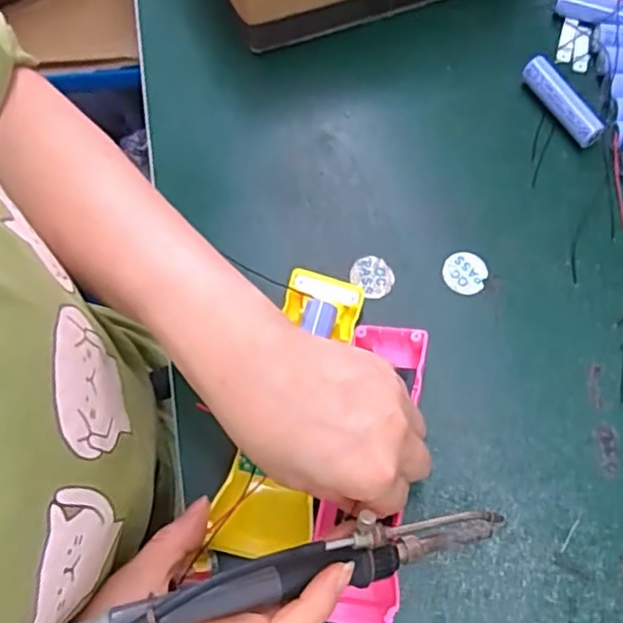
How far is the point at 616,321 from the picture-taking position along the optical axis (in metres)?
0.362

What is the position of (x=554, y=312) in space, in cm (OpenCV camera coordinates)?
(14.9, 0.2, 36.5)

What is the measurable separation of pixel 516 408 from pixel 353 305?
111mm

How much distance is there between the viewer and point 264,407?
9.92 inches

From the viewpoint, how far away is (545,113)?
0.416m

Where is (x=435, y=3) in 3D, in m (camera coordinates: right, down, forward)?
(0.091, -0.213, 0.453)

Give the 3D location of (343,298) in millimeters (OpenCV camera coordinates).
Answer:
(22, -6, 363)

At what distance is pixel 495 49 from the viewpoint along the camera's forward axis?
0.441 meters

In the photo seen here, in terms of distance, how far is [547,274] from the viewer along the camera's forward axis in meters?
0.374

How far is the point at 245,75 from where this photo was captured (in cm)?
44.3

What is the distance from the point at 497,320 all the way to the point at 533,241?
0.057m

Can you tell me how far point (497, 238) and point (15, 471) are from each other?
28.7cm

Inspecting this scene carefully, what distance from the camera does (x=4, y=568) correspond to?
0.679 feet

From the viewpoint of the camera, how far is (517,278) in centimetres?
37.4

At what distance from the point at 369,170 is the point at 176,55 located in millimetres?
155

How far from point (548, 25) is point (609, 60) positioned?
2.03 inches

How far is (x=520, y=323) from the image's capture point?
0.364 metres
